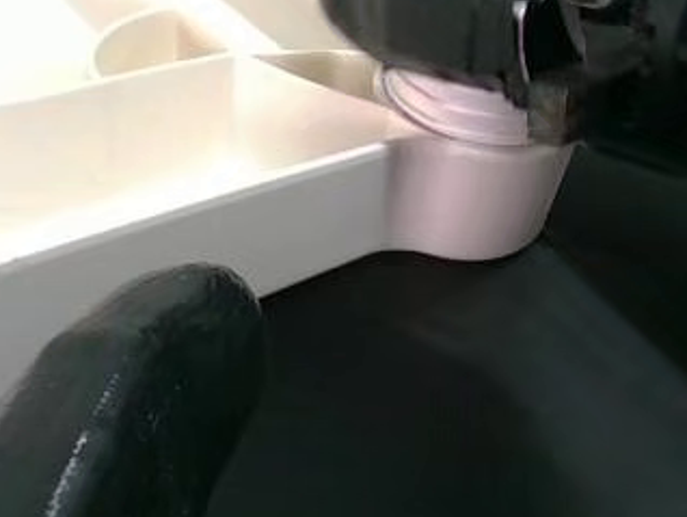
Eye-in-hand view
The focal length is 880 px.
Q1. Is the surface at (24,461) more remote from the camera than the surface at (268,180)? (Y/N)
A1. N

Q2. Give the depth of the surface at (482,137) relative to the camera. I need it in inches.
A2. Roughly 8.1 in.

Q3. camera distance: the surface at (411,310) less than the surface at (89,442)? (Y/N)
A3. N

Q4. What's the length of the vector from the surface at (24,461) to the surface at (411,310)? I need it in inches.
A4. Around 6.9 in.

